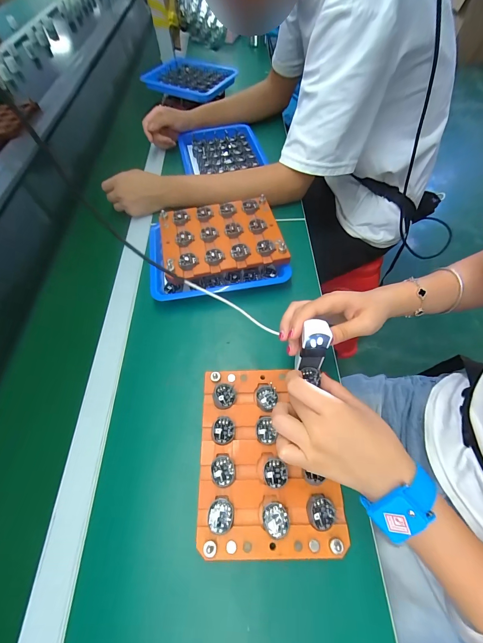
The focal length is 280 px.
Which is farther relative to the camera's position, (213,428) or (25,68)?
(25,68)

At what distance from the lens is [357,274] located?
788 millimetres

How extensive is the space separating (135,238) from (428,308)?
0.50m

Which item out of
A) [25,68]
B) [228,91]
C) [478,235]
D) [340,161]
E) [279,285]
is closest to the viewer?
[279,285]

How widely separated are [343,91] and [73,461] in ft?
2.01

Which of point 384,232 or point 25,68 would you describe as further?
point 25,68

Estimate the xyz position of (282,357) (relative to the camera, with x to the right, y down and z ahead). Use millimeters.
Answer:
(59, 52, 395)

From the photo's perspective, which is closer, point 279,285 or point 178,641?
point 178,641

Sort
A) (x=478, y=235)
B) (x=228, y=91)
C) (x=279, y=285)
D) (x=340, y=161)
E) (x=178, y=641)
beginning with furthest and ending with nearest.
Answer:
1. (x=478, y=235)
2. (x=228, y=91)
3. (x=340, y=161)
4. (x=279, y=285)
5. (x=178, y=641)

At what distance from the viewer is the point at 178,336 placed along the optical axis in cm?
40.7

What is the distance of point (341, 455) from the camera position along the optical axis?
0.23 meters

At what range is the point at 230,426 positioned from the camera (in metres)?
0.32

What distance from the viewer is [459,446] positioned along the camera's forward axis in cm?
31.9

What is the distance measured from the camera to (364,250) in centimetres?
68.1

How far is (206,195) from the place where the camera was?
0.51 meters

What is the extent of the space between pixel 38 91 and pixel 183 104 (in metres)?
0.83

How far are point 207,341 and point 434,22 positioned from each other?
0.57m

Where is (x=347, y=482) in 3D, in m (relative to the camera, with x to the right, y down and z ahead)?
(0.090, 0.136, 0.234)

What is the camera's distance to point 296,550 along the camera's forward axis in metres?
0.27

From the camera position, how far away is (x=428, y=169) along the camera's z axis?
0.60m

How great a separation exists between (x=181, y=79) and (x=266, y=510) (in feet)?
3.14

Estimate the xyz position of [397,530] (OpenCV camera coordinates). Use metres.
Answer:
(0.117, 0.156, 0.206)

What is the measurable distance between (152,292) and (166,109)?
0.44 metres
